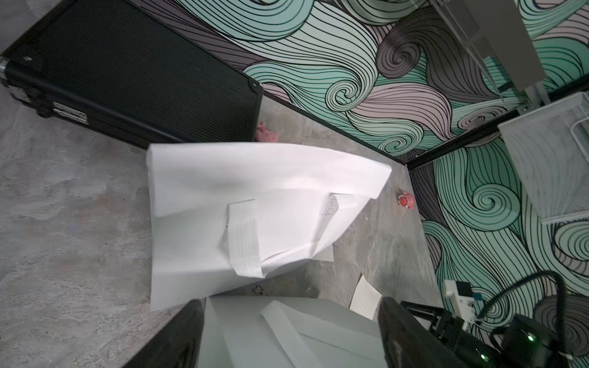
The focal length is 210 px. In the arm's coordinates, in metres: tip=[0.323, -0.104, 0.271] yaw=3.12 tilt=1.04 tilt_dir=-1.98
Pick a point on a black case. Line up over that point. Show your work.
Black case: pixel (101, 68)
Spot straight below the gripper: (190, 298)
Gap right in the picture ≈ -0.175 m
Gap up in the picture ≈ 0.262 m
Picture right, in the arm's axes = (cos(yaw), sin(yaw)) = (cos(3.12), sin(3.12)) = (-1.000, 0.022)
Picture up, in the arm's axes = (-sin(yaw), cos(yaw)) = (-0.022, -1.000)
Move = gap right × picture right + gap up × picture up = -0.175 × (-1.000, 0.022) + 0.262 × (-0.022, -1.000) = (0.169, -0.266) m
New position = tip + move = (0.323, -0.104) + (0.169, -0.266) = (0.492, -0.370) m
Distance to move = √(0.169² + (-0.266)²) = 0.315 m
Lined up before moving (within 0.02 m)? 0.315 ≥ 0.02, so no
